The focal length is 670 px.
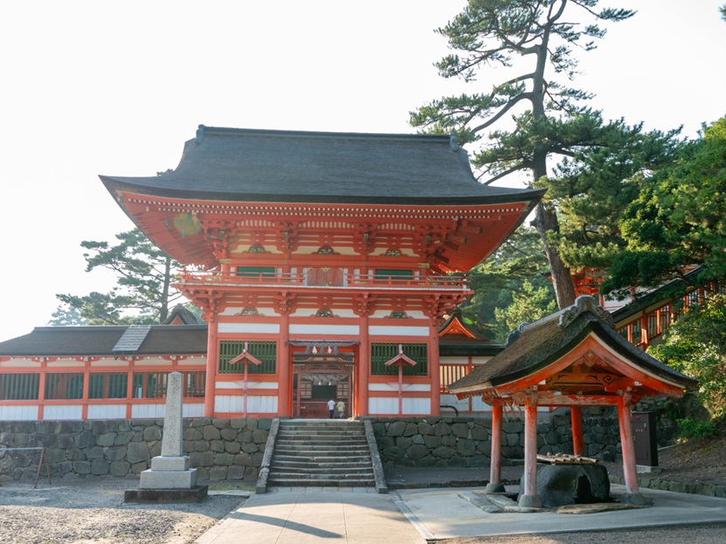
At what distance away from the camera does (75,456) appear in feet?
70.6

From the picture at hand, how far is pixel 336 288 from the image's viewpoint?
2161 cm

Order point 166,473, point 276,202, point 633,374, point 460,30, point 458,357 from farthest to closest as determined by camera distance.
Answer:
point 460,30 > point 458,357 > point 276,202 > point 166,473 > point 633,374

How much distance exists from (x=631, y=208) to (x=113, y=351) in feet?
60.5

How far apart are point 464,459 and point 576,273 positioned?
41.2ft

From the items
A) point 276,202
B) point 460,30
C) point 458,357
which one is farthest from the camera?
point 460,30

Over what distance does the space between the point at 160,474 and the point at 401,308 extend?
32.9 feet

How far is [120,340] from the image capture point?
79.9 feet

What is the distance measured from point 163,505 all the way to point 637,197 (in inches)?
733

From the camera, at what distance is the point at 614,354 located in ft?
36.8

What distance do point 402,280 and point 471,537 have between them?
12.4 meters

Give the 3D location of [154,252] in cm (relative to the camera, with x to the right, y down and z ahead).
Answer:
(-1327, -125, 4241)

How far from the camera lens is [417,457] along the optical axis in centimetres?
2099

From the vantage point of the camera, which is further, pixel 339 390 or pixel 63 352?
pixel 339 390

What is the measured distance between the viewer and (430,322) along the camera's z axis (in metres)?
22.5

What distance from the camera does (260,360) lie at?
855 inches

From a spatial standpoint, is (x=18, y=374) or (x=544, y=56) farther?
(x=544, y=56)

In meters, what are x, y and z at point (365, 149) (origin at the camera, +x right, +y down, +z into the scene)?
(0.11, -5.38, 29.17)

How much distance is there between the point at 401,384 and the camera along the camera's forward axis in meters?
21.9

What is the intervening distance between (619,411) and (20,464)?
62.7 feet

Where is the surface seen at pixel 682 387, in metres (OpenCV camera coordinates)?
(5.47, 1.98, 11.46)

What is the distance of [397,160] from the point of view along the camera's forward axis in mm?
27940

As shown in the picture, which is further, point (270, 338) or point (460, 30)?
point (460, 30)
